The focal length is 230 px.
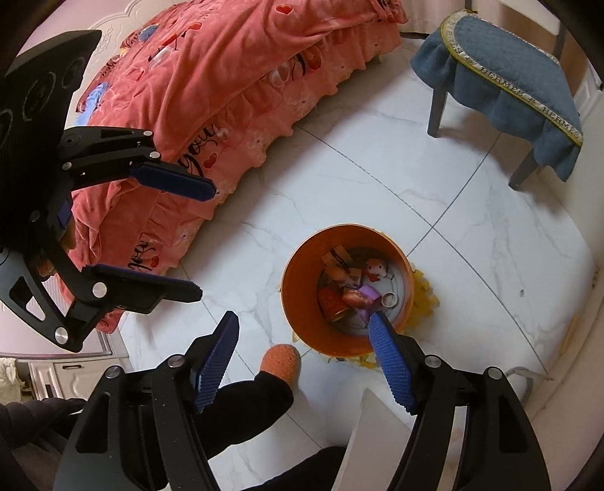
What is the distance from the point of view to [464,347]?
1.750 feet

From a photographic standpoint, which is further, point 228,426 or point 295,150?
point 295,150

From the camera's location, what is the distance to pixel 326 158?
78.0 cm

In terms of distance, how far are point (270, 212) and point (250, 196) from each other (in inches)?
4.75

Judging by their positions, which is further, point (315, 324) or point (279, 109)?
point (279, 109)

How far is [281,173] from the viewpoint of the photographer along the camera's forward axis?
2.725 feet

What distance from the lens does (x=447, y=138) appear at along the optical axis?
63.7cm

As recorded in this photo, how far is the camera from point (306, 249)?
1.381 feet

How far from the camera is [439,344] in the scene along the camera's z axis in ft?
1.856

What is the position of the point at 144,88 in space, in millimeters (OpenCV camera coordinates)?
(-417, -449, 389)

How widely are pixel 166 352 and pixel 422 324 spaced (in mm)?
1101

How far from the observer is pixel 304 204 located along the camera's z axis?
782 millimetres

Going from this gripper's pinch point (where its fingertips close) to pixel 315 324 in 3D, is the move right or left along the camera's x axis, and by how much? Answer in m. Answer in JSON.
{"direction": "right", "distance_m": 0.030}

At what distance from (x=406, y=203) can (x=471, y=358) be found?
0.537m

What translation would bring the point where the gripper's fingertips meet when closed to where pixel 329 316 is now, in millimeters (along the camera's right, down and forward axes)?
(70, 110, 429)

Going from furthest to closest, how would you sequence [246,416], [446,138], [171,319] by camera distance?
[171,319] > [446,138] > [246,416]

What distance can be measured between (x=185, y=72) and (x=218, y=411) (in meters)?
0.786

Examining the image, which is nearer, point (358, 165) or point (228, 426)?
point (228, 426)

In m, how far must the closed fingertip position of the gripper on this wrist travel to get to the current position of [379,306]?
0.470

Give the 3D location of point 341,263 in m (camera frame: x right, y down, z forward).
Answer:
(0.102, 0.016, 0.573)

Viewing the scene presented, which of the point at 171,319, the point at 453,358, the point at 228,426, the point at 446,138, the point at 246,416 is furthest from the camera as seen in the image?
the point at 171,319

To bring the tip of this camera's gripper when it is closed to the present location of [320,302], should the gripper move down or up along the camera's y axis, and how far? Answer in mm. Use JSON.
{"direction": "down", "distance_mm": 80}

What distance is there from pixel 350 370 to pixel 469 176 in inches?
29.44

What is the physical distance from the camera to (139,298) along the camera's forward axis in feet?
0.279

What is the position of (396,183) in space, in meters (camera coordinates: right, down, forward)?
(0.312, -0.237, 0.685)

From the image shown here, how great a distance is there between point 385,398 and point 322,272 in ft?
1.471

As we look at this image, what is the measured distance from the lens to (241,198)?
0.874m
